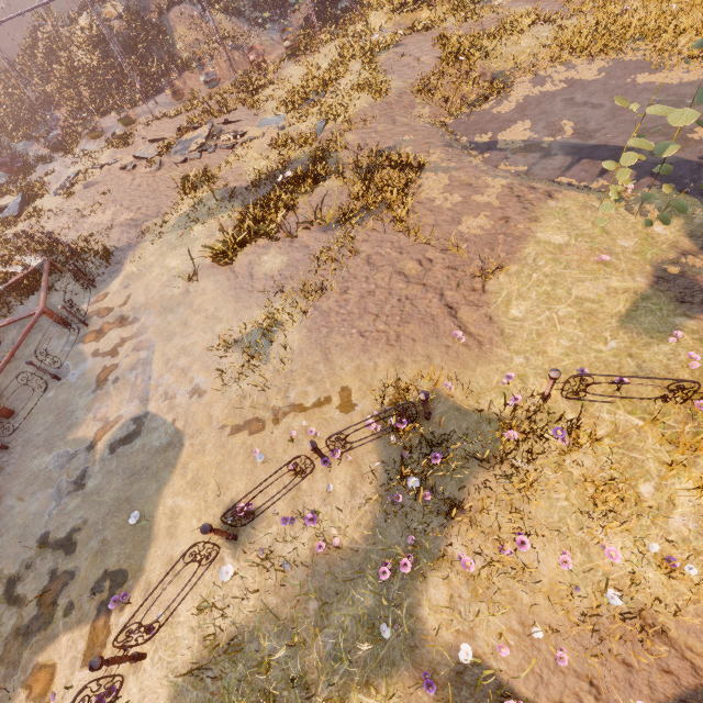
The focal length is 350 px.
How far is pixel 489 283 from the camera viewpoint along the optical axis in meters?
7.82

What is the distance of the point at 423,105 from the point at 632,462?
49.5ft

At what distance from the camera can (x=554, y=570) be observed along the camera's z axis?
479 centimetres

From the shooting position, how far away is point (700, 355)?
583 cm

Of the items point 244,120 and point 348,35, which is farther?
point 348,35

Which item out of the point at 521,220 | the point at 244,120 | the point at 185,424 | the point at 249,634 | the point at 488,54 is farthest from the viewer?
the point at 244,120

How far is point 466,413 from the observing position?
6285 millimetres

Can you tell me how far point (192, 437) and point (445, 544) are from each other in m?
5.44

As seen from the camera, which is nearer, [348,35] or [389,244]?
[389,244]

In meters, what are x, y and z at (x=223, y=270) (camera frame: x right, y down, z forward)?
(-3.88, -2.45, 10.66)

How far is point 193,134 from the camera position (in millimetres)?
18453

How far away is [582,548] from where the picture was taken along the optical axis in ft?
15.6

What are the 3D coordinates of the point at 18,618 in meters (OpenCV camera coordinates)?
(-5.94, 4.76, 6.26)

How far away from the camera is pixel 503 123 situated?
12461mm

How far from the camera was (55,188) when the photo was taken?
780 inches

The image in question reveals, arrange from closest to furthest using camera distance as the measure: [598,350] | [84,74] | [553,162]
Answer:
[598,350] → [553,162] → [84,74]

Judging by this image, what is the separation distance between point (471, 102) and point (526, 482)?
577 inches

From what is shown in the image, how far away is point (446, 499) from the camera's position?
17.8 feet

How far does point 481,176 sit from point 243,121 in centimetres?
1435

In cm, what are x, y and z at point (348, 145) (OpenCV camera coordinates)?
(-10, -781, 1334)

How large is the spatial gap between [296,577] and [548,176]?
11.8m

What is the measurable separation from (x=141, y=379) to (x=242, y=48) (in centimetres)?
2896

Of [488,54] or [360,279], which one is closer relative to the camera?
[360,279]
